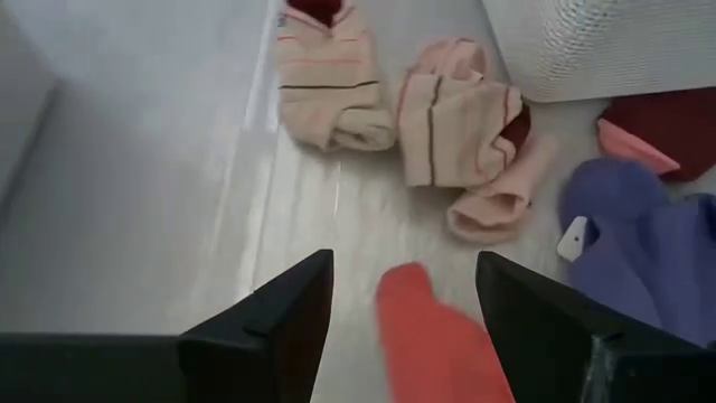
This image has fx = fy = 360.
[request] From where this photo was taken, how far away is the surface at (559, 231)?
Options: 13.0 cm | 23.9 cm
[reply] 23.9 cm
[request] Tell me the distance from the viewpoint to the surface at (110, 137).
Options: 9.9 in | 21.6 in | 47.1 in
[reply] 9.9 in
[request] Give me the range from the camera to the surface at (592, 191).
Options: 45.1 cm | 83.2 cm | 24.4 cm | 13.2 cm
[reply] 24.4 cm
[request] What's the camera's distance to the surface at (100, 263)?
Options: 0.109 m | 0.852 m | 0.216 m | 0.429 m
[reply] 0.216 m
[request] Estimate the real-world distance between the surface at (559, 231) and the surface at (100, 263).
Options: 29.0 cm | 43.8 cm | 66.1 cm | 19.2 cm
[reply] 29.0 cm
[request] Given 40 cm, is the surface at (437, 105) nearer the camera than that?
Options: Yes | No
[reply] Yes
